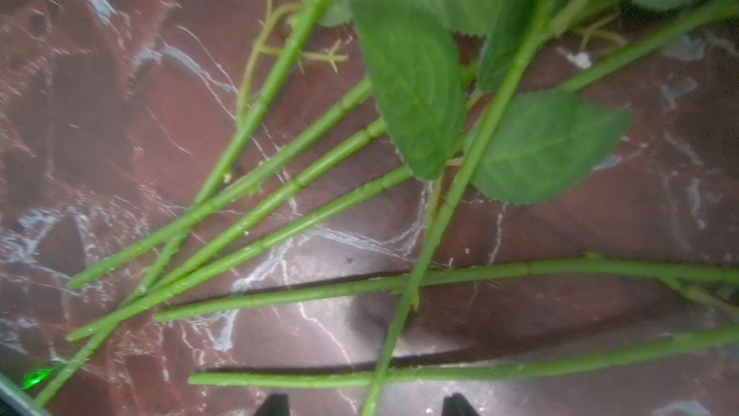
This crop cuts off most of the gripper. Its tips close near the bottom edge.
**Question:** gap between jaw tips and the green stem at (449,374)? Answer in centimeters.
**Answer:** 4.4 centimetres

